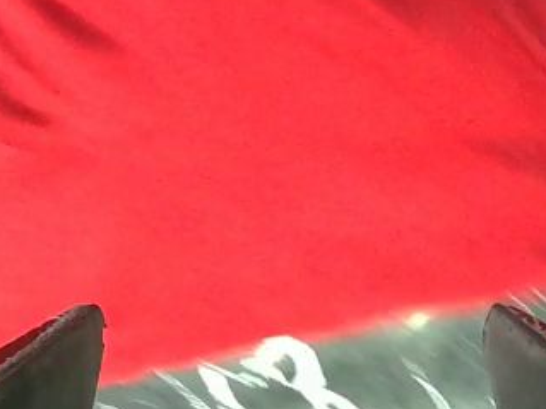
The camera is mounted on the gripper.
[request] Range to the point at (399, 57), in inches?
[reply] 8.6 in.
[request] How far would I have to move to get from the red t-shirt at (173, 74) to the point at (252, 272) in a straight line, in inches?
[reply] 3.3 in.
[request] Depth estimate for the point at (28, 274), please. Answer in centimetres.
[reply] 32.9 cm.
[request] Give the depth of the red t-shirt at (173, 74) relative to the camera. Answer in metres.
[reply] 0.249 m.
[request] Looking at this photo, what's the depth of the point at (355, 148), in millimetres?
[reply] 236 mm.
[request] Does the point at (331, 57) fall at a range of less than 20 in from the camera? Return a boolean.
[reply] True
